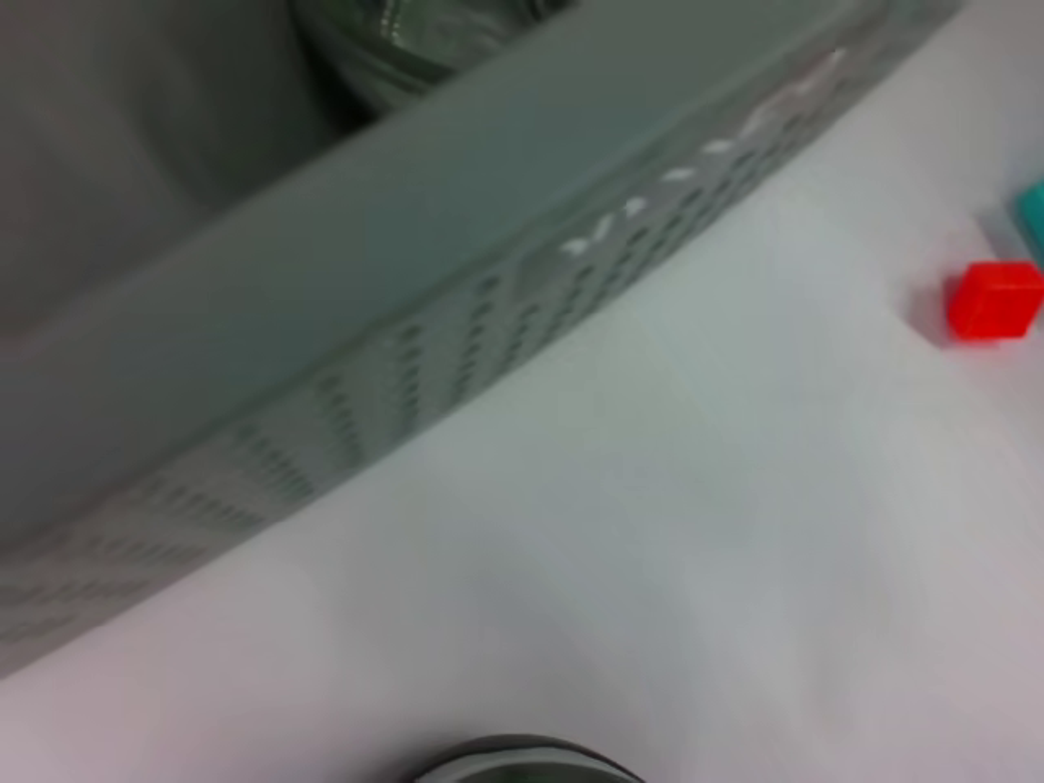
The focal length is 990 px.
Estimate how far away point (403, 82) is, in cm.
17.6
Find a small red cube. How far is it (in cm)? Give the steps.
Pixel: (995, 305)
Edge pixels: (995, 261), (995, 338)
Size in the image = 338 - 261 = 77 px
True size ≈ 1.8 cm
Distance from the camera = focal length × true size / size in the image = 990 × 1.8 / 77 = 23.1 cm
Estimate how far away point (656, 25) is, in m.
0.067
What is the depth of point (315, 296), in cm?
6.1
